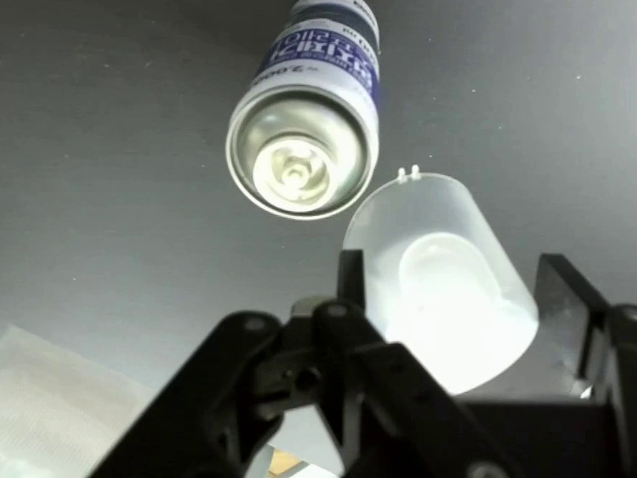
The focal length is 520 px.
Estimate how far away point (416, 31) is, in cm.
34.4
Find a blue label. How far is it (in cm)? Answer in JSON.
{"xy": [325, 46], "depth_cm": 23.0}
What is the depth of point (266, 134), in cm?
19.5
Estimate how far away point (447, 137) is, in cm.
38.8
